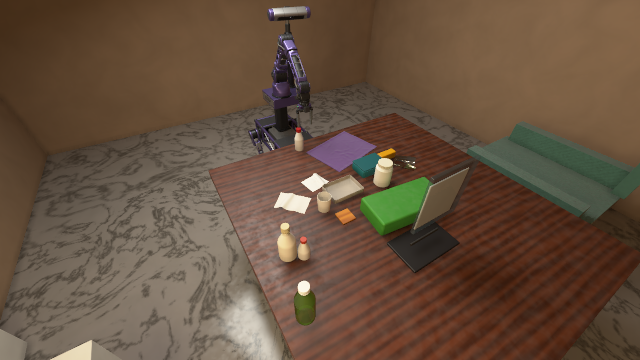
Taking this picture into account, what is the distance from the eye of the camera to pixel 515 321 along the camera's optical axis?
3.232 feet

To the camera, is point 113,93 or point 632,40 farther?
point 113,93

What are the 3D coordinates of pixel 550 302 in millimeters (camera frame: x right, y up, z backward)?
(906, -482, -1040)

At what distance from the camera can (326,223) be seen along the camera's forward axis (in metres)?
1.33

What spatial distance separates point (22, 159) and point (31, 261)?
46.37 inches

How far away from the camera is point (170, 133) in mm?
3408

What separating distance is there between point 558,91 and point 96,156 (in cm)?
488.6

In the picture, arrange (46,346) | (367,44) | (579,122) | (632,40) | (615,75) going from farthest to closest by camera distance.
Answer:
1. (367,44)
2. (579,122)
3. (615,75)
4. (632,40)
5. (46,346)

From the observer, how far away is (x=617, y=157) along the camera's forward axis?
2334 mm

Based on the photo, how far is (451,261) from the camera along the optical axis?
1174 millimetres

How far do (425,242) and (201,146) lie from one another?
282.8 centimetres

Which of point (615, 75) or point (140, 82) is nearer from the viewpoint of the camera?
point (615, 75)

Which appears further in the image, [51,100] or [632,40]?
[51,100]

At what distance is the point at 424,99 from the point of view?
3.87 metres

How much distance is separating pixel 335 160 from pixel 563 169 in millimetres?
1847

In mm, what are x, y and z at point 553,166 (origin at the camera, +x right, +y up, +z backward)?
(1860, 108, -2107)

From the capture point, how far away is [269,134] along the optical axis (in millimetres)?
2281

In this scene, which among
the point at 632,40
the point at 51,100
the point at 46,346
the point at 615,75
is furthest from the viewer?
the point at 51,100

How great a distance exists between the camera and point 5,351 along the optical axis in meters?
1.43

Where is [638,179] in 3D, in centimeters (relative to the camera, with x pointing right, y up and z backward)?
(209.1, 0.3, -173.7)

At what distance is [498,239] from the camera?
4.158 ft

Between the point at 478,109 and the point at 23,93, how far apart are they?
193.95 inches

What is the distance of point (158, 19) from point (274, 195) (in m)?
2.71
